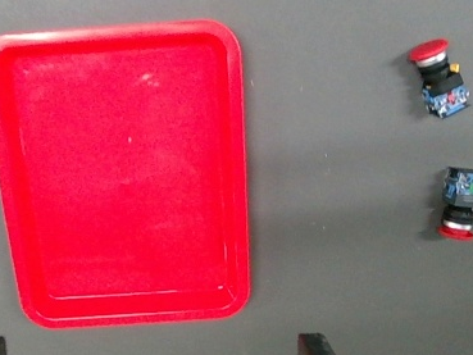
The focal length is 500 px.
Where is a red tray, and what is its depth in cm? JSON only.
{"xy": [118, 122], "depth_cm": 53.7}
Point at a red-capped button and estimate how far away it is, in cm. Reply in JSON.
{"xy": [426, 51], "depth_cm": 50.3}
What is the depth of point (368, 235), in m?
0.576
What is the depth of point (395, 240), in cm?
57.8
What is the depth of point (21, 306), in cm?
59.6
